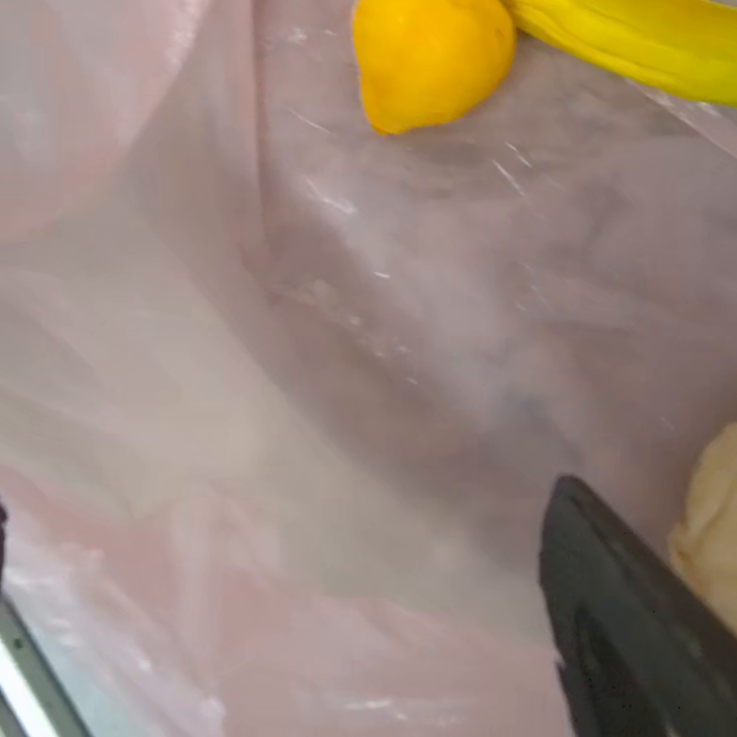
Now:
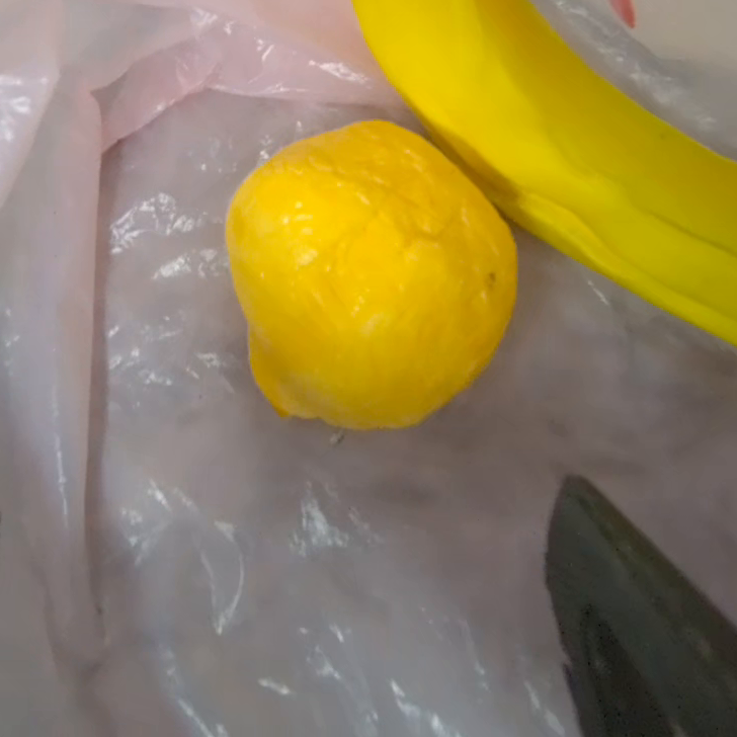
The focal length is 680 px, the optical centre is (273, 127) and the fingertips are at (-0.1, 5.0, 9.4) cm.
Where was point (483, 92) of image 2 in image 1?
out of view
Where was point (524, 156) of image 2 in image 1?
out of view
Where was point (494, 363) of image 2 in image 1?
[497, 91]
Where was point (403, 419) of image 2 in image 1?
[449, 114]
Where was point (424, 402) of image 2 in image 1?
[462, 97]
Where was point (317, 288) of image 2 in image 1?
[407, 33]
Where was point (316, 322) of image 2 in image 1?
[401, 52]
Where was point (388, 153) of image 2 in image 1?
out of view
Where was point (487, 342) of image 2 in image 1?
[496, 67]
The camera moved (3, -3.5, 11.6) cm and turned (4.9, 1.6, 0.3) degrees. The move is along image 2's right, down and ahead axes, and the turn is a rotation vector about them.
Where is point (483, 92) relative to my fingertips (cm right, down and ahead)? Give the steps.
Match in image 1: out of view, so can't triangulate
Depth: about 12.9 cm
Right of the camera = (x - centre x) * depth / focal length = (483 - 273) * 12.9 / 680 = 4.0 cm
Down from the camera = (y - centre y) * depth / focal length = (92 - 127) * 12.9 / 680 = -0.7 cm
Offset = (right, down, depth) - fingertips = (4.0, -0.7, 12.9) - (-0.1, 5.0, 9.4) = (4.1, -5.7, 3.5) cm
Between the fingers? no
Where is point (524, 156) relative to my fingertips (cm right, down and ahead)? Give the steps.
Match in image 1: out of view, so can't triangulate
Depth: about 12.7 cm
Right of the camera = (x - centre x) * depth / focal length = (524 - 273) * 12.7 / 680 = 4.7 cm
Down from the camera = (y - centre y) * depth / focal length = (156 - 127) * 12.7 / 680 = 0.5 cm
Offset = (right, down, depth) - fingertips = (4.7, 0.5, 12.7) - (-0.1, 5.0, 9.4) = (4.8, -4.5, 3.3) cm
Between the fingers? no
